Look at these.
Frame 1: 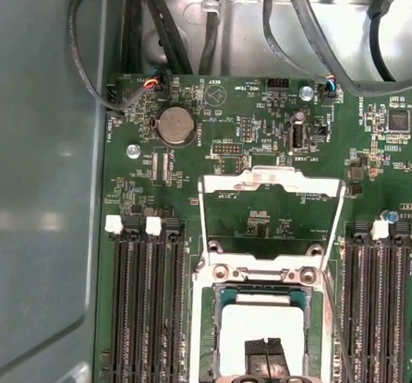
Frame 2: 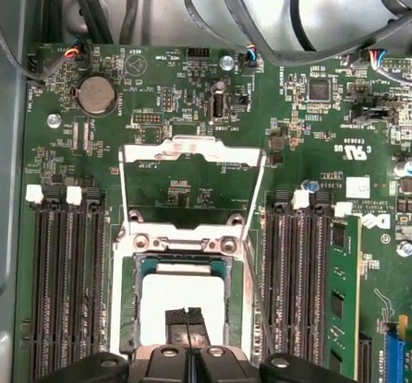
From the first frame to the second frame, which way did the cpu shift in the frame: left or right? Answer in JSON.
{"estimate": "left"}
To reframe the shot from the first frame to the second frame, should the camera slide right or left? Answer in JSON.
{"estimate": "right"}
